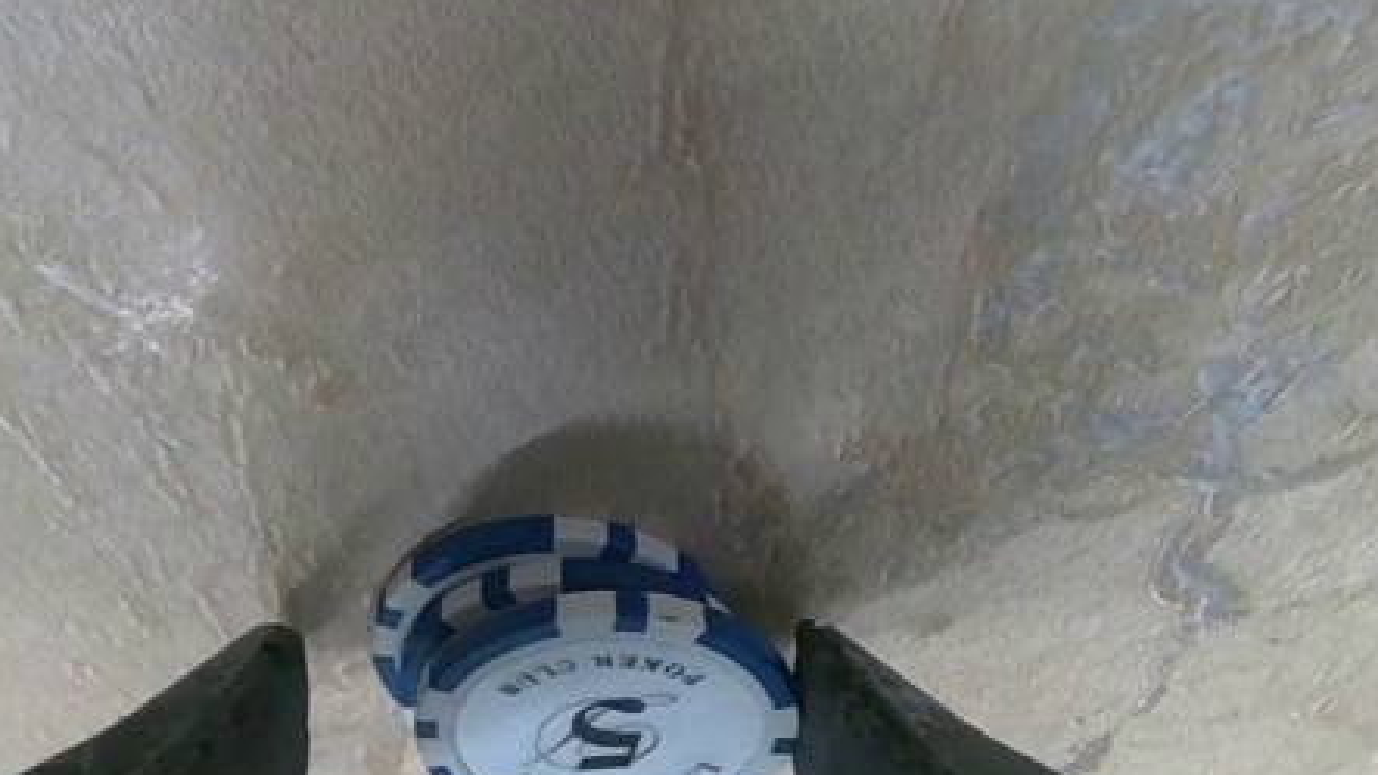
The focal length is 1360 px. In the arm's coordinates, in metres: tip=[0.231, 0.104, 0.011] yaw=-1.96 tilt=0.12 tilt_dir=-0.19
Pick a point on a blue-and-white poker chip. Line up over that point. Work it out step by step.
Blue-and-white poker chip: at (611, 701)
Going straight down, the gripper lands at: (549, 671)
Offset right in the image ≈ 0.007 m
Offset up in the image ≈ 0.005 m (measured in the arm's xy plane; from this camera angle, the point appears below the landing spot)
Image right, in the arm's axes = (cos(yaw), sin(yaw)) = (cos(-1.96), sin(-1.96)) = (-0.379, -0.925)
Image up, in the arm's axes = (-sin(yaw), cos(yaw)) = (0.925, -0.379)
Move = offset right * image right + offset up * image up = 0.007 * (-0.379, -0.925) + 0.005 * (0.925, -0.379) = (0.002, -0.008) m
Goal = tip + move = (0.231, 0.104) + (0.002, -0.008) = (0.233, 0.096) m
Length of the move = sqrt(0.002^2 + (-0.008)^2) = 0.008 m
Lined up to begin with (within 0.02 m)? 0.008 < 0.02, so yes
